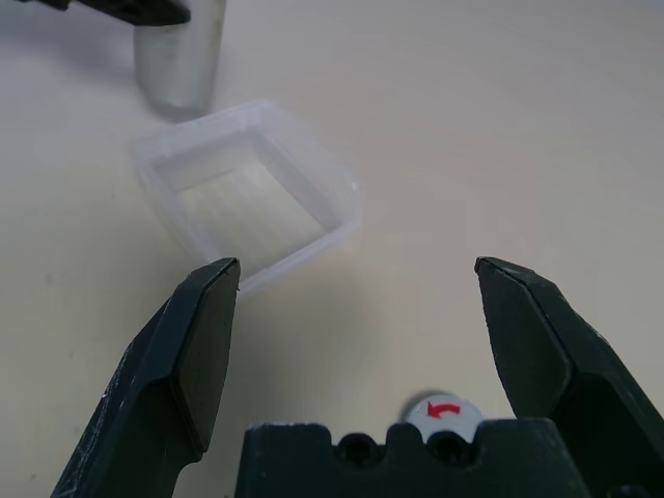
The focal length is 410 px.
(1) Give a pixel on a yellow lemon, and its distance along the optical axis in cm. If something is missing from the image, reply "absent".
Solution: absent
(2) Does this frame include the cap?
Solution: yes
